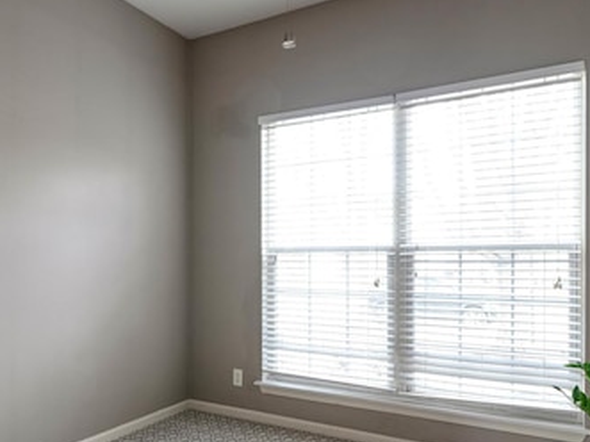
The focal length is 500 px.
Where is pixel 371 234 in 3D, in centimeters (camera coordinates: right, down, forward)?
(48, 10, 331)

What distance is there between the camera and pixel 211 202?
12.7 feet

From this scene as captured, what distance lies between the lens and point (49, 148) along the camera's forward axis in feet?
9.11

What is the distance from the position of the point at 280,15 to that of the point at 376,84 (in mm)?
938

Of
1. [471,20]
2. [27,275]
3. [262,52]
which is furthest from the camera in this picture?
[262,52]

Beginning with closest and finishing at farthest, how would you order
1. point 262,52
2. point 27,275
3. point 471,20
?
point 27,275 → point 471,20 → point 262,52

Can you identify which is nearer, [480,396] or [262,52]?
[480,396]

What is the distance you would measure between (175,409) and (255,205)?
5.51 ft

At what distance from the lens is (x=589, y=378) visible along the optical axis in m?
2.47

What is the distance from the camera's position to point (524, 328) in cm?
286

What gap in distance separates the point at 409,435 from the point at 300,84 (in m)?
2.44

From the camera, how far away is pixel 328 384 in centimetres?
336

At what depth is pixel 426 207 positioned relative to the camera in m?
3.16

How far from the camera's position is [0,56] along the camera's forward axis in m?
2.53

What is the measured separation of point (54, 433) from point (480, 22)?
3.43 m

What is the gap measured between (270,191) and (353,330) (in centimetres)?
115

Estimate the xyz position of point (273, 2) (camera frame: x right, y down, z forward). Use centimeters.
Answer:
(-17, -148, 356)

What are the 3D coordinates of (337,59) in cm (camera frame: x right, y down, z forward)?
(26, -106, 350)

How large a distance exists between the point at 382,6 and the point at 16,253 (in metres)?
2.69

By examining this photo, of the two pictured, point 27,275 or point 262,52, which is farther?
point 262,52

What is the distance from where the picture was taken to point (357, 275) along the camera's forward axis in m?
3.34

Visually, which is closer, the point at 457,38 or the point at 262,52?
the point at 457,38

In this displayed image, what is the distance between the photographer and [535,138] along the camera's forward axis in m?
2.94
